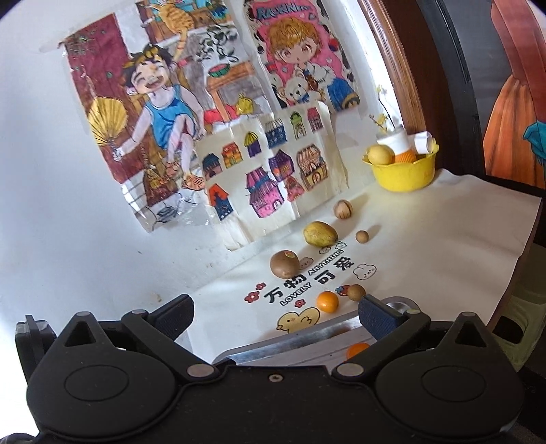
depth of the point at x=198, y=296 0.549 m
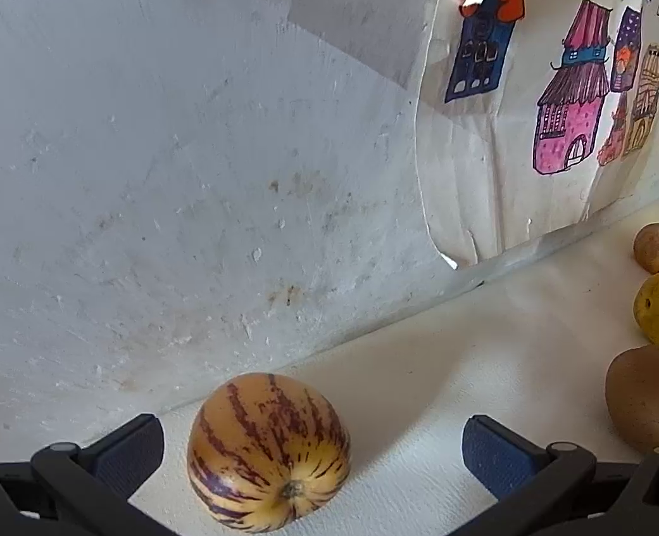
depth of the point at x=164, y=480 0.153 m
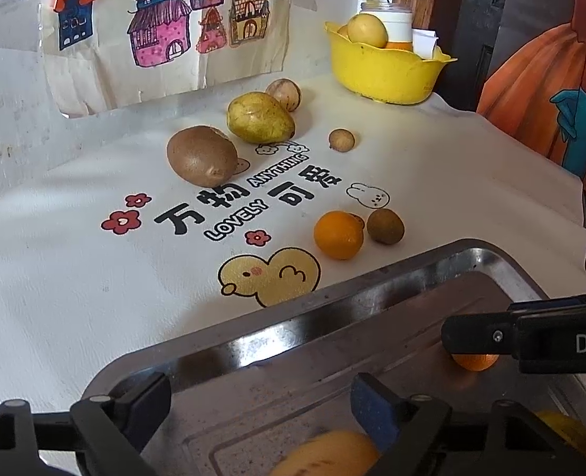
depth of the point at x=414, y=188 0.385 m
